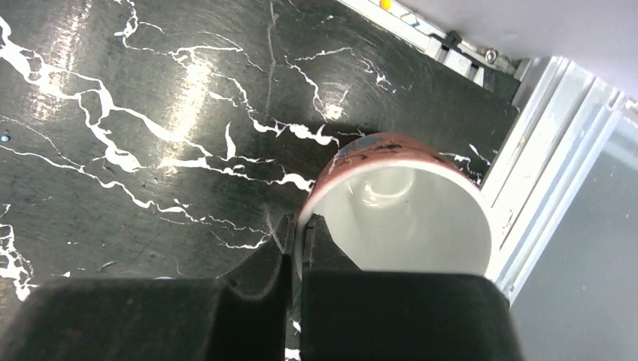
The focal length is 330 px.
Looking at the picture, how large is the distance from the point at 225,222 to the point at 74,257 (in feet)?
0.32

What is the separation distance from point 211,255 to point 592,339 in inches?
15.39

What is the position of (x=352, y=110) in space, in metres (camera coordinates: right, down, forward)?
(0.022, -0.049, 0.221)

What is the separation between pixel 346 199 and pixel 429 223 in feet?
0.16

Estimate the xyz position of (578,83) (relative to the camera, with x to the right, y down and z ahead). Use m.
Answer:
(0.203, -0.079, 0.253)

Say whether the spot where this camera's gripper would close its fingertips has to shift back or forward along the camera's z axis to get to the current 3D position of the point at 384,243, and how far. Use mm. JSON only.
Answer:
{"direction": "forward", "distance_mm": 30}

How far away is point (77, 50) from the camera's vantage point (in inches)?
7.07

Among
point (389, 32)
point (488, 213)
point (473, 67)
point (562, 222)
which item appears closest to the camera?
point (488, 213)

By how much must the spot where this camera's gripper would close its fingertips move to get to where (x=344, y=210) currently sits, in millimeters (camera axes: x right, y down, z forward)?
(22, -2, 36)

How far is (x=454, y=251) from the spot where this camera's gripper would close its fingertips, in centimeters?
7.1

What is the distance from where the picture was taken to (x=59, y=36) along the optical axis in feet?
0.58

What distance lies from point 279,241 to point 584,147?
291 millimetres

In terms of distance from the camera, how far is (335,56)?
210mm

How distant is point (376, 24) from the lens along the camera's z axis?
8.28 inches

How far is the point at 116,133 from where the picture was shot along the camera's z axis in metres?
0.19

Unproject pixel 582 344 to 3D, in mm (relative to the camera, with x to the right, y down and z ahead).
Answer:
(272, 167, 334)

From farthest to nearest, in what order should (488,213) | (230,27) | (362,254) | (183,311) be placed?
(230,27)
(362,254)
(488,213)
(183,311)

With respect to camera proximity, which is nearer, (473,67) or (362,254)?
(362,254)

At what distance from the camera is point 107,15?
0.18 meters

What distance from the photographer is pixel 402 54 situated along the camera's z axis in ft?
0.72

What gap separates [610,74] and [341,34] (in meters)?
0.20

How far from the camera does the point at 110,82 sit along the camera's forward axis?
0.19m

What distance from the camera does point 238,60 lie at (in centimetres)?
19.8

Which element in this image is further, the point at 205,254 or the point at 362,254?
the point at 205,254

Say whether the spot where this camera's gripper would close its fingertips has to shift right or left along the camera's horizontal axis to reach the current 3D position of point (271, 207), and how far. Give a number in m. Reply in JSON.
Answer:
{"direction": "left", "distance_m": 0.026}

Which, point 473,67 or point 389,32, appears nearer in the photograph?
point 389,32
